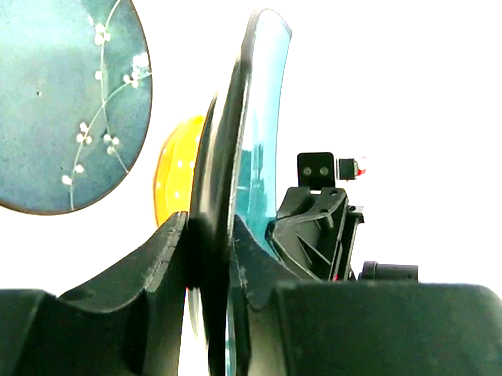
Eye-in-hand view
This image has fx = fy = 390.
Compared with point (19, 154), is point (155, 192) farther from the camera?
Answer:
yes
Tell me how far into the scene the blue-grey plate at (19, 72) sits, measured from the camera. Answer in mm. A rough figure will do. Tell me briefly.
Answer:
It's about 250 millimetres away.
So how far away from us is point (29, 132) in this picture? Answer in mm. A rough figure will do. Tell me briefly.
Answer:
Estimated at 259 millimetres.
